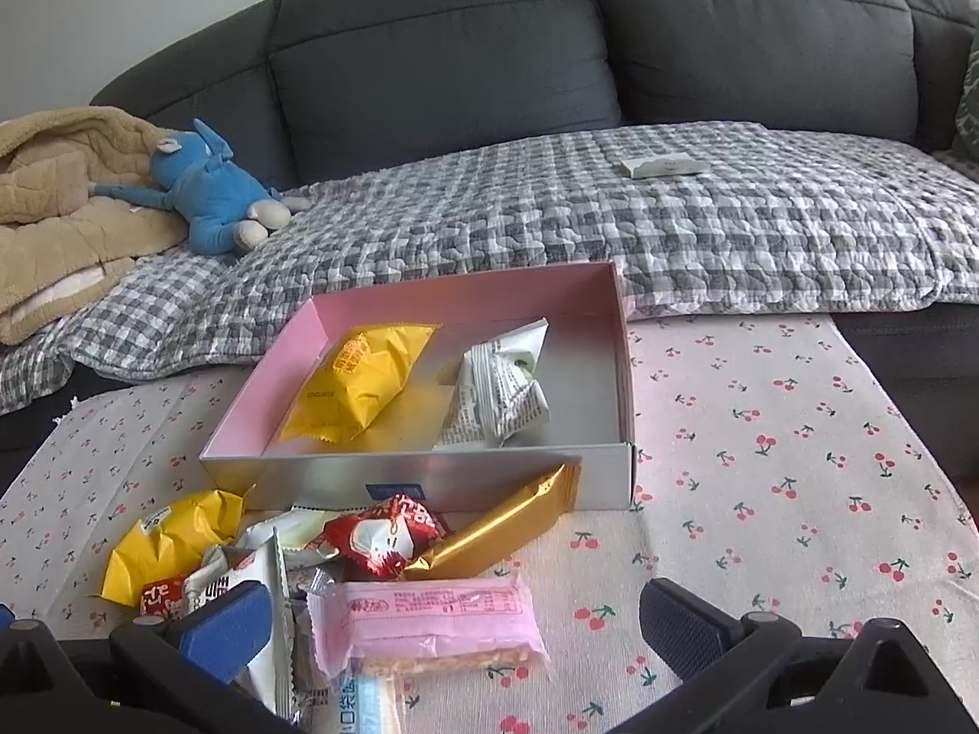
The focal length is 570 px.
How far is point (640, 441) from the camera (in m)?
0.32
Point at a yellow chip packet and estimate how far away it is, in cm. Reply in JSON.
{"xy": [164, 544], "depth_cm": 28.8}
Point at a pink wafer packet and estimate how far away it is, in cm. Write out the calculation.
Location: (377, 627)
Opposite edges: (312, 631), (536, 621)
Apparent size = √((536 - 312)² + (631 - 621)²) = 224 px
Actual size ≈ 8.8 cm
Depth = focal length · actual size / apparent size = 570 · 8.8 / 224 = 22.4 cm
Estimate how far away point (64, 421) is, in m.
0.54
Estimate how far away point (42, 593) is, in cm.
33.3
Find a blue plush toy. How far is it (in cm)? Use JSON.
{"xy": [228, 210], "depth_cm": 73.8}
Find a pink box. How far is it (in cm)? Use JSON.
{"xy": [585, 358], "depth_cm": 38.0}
